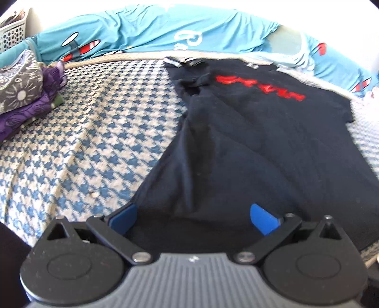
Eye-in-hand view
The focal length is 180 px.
Need the camera-distance difference: the turquoise aeroplane-print bedding at 146,28 minus the black T-shirt at 249,147.
(a) 1.6 inches
(b) 6.9 inches
(c) 3.4 inches
Answer: b
Depth to the surface at 303,96, please.
(a) 6.5 inches
(b) 13.8 inches
Answer: b
How far off is the turquoise aeroplane-print bedding at 146,28 from the black T-shirt at 249,147?
(a) 27.1 inches
(b) 40.2 inches
(c) 18.3 inches
Answer: c
